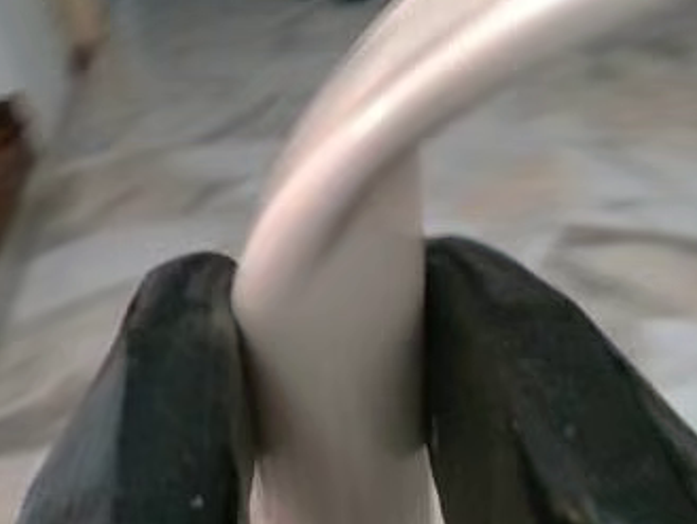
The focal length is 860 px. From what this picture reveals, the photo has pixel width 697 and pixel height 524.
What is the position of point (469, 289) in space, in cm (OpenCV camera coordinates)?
(1.1, 0.3, 7.9)

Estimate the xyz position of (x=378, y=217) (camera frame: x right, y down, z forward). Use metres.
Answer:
(0.002, -0.004, 0.077)

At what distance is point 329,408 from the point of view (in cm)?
8.3

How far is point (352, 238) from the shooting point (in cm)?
7.5

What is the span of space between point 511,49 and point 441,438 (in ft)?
0.121

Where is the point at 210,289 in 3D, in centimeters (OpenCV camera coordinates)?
(-1.3, 0.3, 7.7)

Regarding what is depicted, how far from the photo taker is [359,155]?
0.073 metres

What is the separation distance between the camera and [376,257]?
7.7 centimetres

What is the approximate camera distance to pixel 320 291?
0.075 metres

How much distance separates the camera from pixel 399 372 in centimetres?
8.4

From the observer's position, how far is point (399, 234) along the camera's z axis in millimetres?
79

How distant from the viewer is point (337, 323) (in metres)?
0.077

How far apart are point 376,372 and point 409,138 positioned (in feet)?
0.075

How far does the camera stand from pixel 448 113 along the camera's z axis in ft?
0.227
